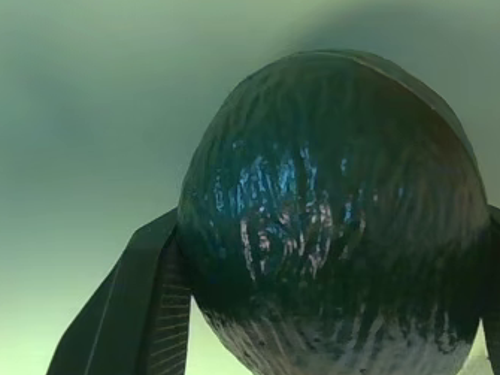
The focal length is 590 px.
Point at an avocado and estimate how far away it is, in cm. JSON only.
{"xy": [335, 214], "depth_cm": 9.3}
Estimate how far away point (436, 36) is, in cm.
14.3
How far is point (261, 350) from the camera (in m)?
0.11
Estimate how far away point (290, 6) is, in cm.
13.6
